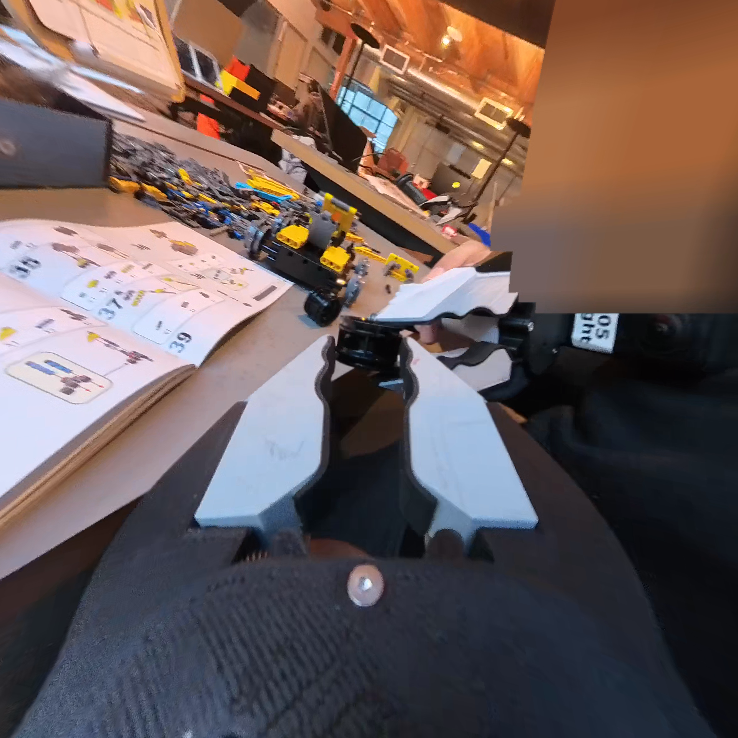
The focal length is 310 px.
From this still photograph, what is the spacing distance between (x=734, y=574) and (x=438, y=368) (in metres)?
0.17

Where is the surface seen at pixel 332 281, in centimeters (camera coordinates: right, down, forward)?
(-3.8, -9.1, 32.1)

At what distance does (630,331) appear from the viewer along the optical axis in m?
0.18

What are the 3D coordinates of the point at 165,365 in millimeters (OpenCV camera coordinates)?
(-95, -2, 146)

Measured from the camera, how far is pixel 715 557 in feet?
0.47

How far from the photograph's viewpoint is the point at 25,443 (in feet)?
0.31

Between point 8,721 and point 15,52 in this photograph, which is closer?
point 8,721

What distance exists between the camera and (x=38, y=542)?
0.307 feet

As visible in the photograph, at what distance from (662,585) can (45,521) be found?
0.26 m

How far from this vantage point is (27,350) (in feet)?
0.38

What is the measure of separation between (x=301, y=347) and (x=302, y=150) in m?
0.88

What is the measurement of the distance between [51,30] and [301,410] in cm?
59.9

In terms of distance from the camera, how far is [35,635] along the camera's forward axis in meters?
0.08

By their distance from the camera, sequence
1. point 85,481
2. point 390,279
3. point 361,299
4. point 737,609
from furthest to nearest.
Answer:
1. point 390,279
2. point 361,299
3. point 737,609
4. point 85,481

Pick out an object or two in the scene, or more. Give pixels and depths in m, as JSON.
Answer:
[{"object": "table", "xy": [239, 359], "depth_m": 0.198}, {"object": "small black toy wheel", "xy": [365, 347], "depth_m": 0.135}, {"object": "loose black wheel", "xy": [323, 307], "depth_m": 0.268}, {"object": "dark box", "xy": [52, 147], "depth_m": 0.231}, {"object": "open instruction booklet", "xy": [120, 303], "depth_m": 0.171}]

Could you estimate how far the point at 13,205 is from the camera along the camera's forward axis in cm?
20.7

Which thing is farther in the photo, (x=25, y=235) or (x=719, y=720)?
(x=25, y=235)

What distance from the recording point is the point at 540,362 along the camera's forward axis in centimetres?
21.3
